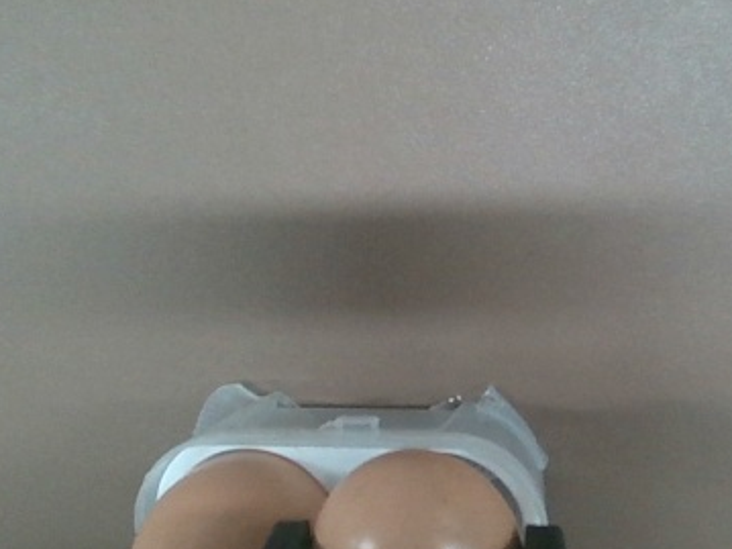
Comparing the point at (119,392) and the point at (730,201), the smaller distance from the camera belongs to the point at (730,201).
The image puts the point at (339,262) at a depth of twenty-two centimetres.
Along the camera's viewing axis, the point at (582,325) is twenty centimetres out.
